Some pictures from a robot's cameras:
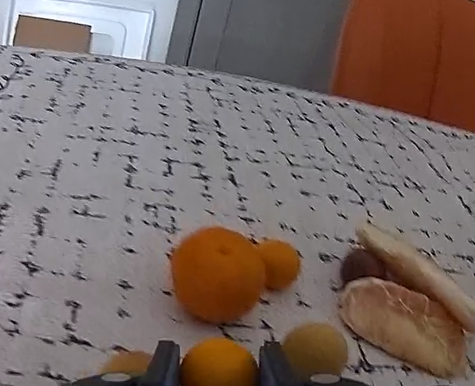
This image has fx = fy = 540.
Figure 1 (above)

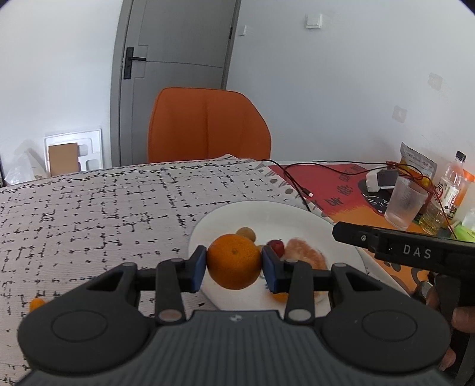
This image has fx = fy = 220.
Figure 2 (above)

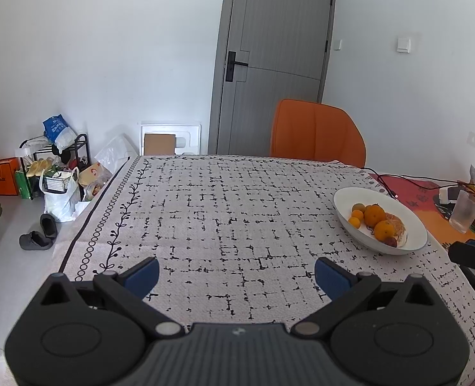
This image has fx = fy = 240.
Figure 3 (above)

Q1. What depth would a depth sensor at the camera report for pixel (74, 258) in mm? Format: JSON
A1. {"estimate_mm": 258}

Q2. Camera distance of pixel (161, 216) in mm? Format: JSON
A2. {"estimate_mm": 363}

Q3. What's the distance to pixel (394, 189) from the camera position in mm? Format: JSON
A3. {"estimate_mm": 623}

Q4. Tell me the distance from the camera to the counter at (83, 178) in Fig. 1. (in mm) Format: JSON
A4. {"estimate_mm": 308}

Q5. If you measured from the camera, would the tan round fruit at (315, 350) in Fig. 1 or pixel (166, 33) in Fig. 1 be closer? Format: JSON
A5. {"estimate": "tan round fruit at (315, 350) in Fig. 1"}

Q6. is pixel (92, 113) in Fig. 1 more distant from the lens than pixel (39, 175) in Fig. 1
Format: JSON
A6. {"estimate": true}

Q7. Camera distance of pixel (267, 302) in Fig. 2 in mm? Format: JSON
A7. {"estimate_mm": 212}

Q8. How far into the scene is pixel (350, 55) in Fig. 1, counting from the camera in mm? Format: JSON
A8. {"estimate_mm": 752}

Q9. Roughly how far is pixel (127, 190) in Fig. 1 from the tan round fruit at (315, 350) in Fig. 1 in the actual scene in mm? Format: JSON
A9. {"estimate_mm": 150}

